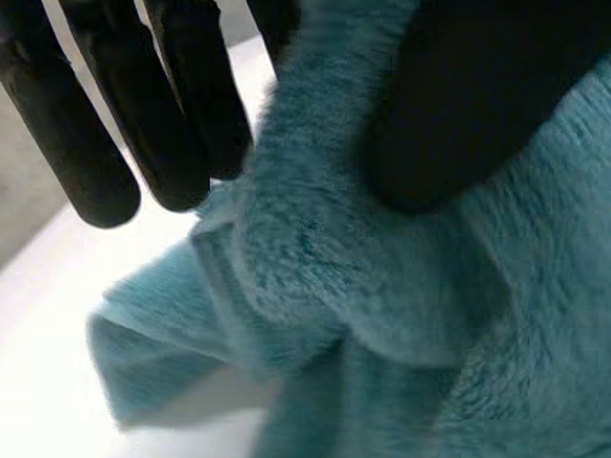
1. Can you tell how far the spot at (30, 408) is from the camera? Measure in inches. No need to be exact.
13 inches
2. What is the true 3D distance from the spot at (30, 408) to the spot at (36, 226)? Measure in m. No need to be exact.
0.37 metres
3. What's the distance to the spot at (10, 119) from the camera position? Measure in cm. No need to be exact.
64 centimetres
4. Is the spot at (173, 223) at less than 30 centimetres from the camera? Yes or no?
no
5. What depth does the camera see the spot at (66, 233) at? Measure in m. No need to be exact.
0.59 metres
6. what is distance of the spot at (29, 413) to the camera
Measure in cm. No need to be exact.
34 centimetres
